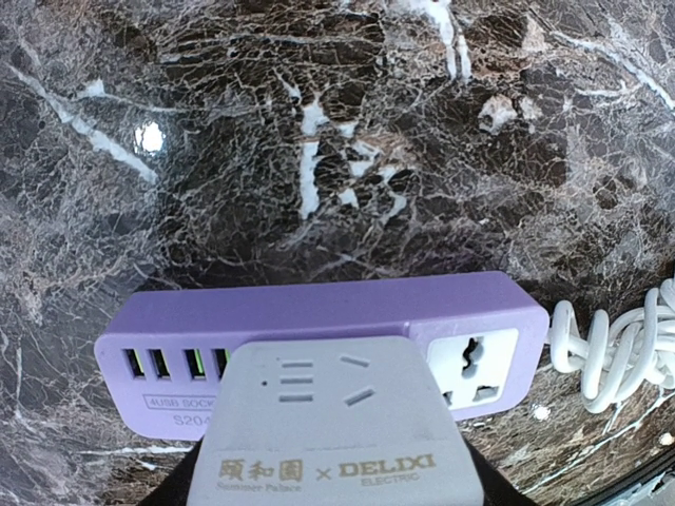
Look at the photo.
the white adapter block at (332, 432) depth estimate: 2.7 inches.
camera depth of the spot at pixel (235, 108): 4.3 inches.
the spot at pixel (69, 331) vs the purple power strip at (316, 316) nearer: The purple power strip at (316, 316).
